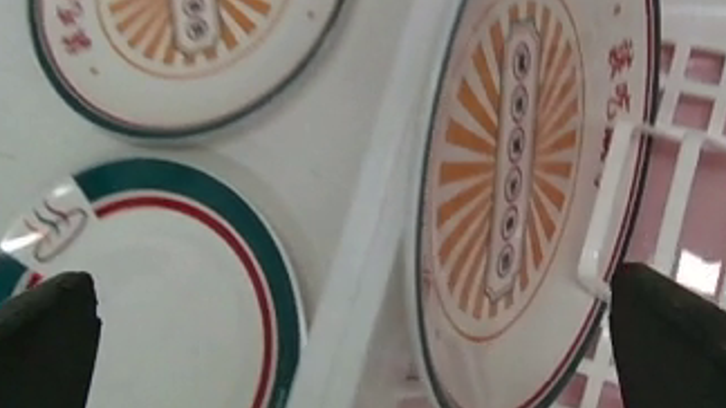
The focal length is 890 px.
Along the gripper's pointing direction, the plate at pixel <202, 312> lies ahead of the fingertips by 130 mm.
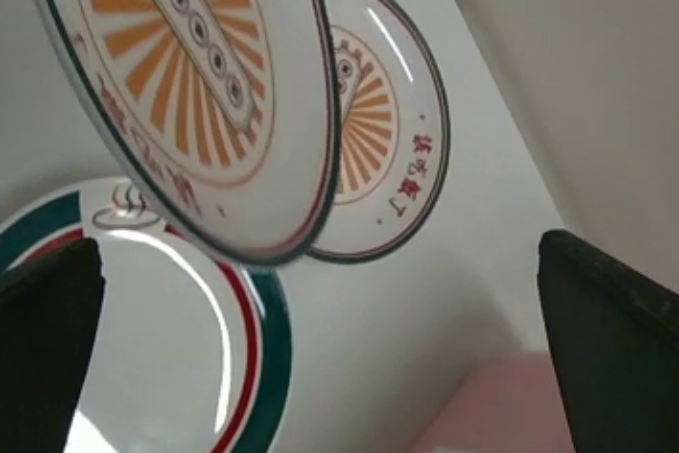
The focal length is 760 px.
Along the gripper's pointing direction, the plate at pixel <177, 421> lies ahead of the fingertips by 58 mm.
